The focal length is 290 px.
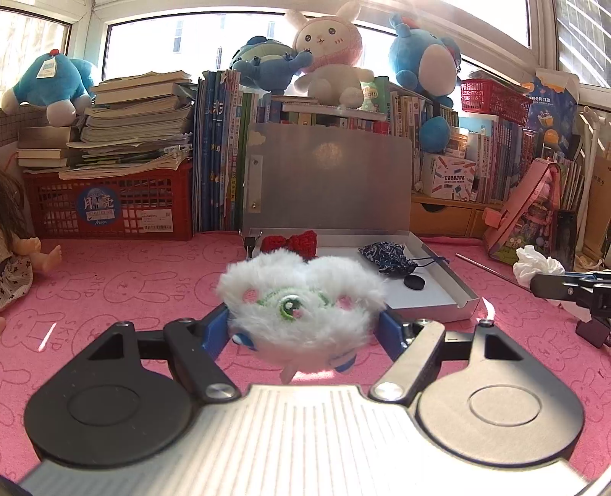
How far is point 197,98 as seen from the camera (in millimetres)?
406

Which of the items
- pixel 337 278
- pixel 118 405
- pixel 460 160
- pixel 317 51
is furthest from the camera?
pixel 460 160

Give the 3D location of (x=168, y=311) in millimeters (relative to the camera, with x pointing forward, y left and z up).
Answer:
(301, 160, -84)

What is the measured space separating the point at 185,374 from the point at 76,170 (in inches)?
16.74

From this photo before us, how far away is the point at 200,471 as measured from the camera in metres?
0.04

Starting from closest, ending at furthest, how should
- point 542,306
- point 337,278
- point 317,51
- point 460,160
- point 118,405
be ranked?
point 118,405
point 337,278
point 542,306
point 317,51
point 460,160

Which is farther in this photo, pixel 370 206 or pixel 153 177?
pixel 370 206

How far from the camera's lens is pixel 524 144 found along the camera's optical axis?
58.8 cm

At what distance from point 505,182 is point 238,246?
0.70 m

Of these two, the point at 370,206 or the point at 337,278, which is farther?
the point at 370,206

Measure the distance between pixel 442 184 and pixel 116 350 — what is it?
24.78 inches

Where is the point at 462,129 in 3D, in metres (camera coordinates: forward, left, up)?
(0.536, -0.353, 0.247)

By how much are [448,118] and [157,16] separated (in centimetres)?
76.9

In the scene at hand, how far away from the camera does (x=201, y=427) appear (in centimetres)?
4.7

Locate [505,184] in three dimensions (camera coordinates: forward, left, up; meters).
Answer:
(0.635, -0.550, 0.152)

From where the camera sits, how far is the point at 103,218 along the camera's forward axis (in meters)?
0.43

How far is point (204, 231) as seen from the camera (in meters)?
0.50

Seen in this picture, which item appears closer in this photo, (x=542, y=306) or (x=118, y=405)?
(x=118, y=405)

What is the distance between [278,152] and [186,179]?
0.16 meters

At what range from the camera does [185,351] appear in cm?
7.6

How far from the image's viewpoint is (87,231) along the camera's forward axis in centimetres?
43.4

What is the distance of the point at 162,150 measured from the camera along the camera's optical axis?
38.3cm

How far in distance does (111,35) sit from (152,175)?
51.9 centimetres
